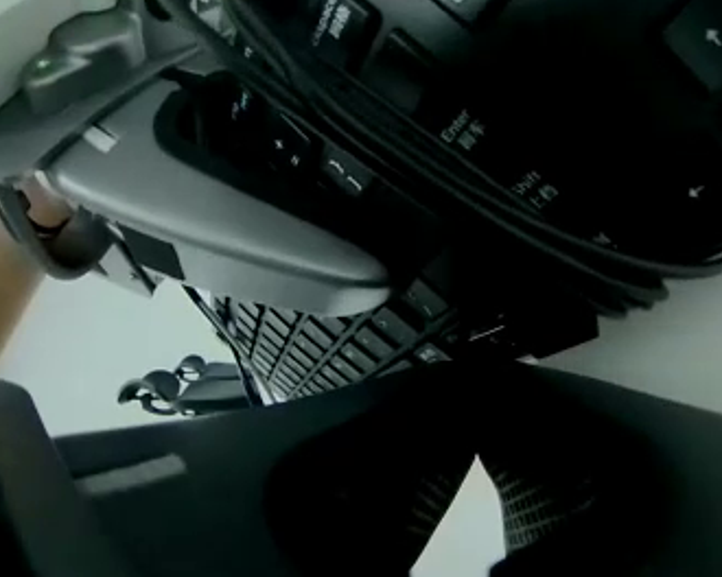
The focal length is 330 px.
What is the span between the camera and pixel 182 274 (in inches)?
3.85

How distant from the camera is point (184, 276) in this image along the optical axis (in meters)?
0.098

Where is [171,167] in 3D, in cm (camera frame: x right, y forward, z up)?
(-5.3, 8.6, 2.9)

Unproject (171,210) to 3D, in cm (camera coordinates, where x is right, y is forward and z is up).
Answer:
(-4.9, 8.4, 1.7)

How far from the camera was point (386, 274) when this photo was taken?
0.090m

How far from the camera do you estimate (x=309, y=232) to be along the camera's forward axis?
0.291ft

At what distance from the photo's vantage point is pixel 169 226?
0.083m

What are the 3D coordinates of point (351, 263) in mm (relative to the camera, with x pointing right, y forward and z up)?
(-3, 88, 6)

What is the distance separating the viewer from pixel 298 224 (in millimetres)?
89

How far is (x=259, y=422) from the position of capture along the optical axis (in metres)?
0.075

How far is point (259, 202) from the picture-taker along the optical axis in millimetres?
88

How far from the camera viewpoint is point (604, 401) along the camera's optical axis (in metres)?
0.068
